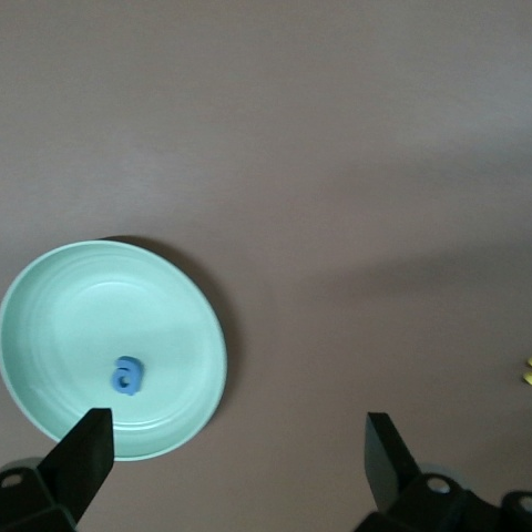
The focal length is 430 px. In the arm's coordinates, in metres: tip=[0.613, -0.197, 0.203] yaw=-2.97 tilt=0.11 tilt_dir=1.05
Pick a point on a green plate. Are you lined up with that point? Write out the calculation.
Green plate: at (42, 321)
Spot straight below the gripper: (272, 300)
Offset right in the picture ≈ -0.206 m
Offset up in the picture ≈ -0.017 m
Picture right, in the arm's axes = (cos(yaw), sin(yaw)) = (cos(-2.97), sin(-2.97)) = (-0.985, -0.171)
Picture up, in the arm's axes = (-sin(yaw), cos(yaw)) = (0.171, -0.985)
Move = offset right * picture right + offset up * picture up = -0.206 * (-0.985, -0.171) + (-0.017) * (0.171, -0.985) = (0.200, 0.052) m
New position = tip + move = (0.613, -0.197) + (0.200, 0.052) = (0.813, -0.145) m
Distance to move = sqrt(0.200^2 + 0.052^2) = 0.207 m
Lined up (within 0.02 m)? 0.207 >= 0.02, so no
